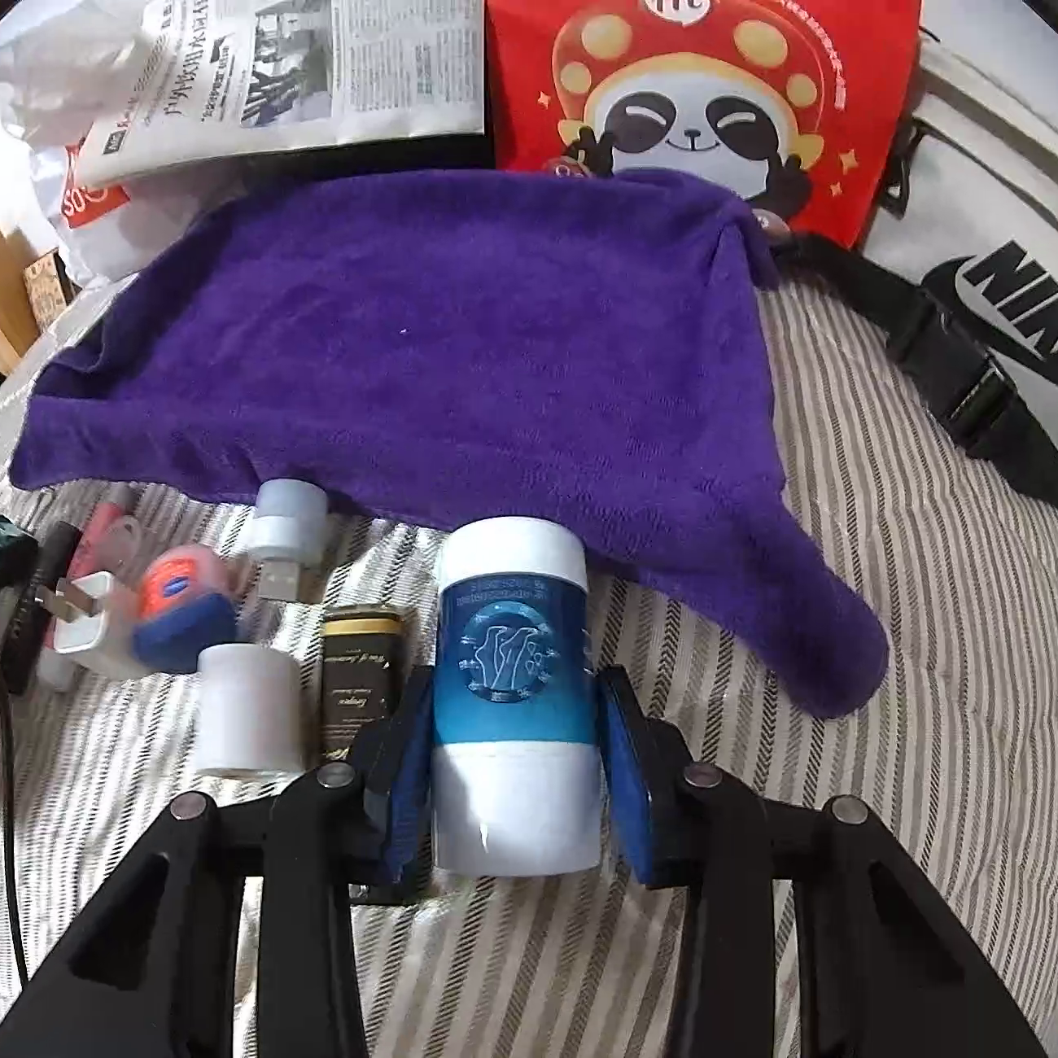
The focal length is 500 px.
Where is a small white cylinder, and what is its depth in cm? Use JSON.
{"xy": [253, 729], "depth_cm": 9.9}
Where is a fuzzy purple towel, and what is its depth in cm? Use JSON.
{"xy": [448, 351], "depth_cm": 18.4}
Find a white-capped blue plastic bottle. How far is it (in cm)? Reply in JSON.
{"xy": [515, 758], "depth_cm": 8.7}
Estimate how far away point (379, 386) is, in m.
0.177
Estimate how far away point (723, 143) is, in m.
0.184
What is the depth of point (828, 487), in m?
0.154
